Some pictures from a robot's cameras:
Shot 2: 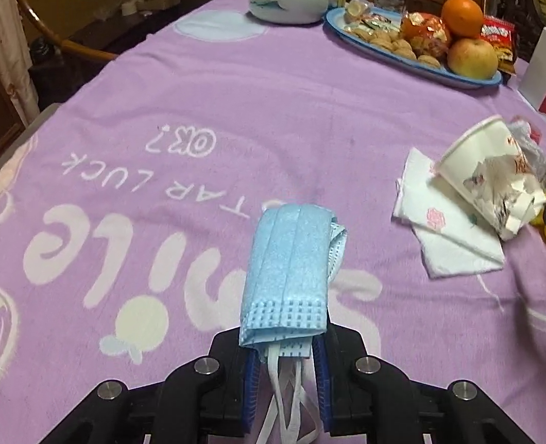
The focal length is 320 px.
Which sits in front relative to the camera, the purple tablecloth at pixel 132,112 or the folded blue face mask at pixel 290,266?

Closer: the folded blue face mask

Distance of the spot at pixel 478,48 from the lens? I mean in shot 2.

That's 34.2 cm.

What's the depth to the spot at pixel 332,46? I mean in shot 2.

Approximately 40.2 cm.

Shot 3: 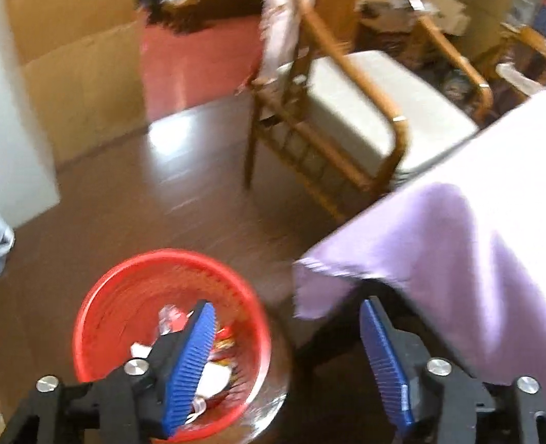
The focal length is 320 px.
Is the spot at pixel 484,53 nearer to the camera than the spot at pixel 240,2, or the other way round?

It looks like the spot at pixel 484,53 is nearer.

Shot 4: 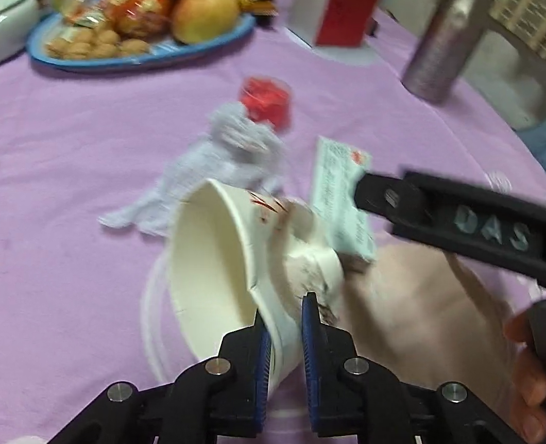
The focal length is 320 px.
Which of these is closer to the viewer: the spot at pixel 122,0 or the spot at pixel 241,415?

Closer: the spot at pixel 241,415

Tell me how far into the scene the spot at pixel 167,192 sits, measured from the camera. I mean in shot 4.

It's 18.5 cm away.

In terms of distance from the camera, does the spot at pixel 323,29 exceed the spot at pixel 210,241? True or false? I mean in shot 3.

false

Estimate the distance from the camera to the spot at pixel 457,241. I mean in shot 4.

Somewhere near 7.1 cm.

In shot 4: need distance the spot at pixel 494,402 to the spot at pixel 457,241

The distance is about 18.2 cm.

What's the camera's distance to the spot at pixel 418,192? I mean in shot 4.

The depth is 7.7 cm.

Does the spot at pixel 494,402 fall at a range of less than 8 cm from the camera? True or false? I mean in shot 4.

false

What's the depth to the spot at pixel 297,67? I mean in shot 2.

Maybe 34.4 cm.

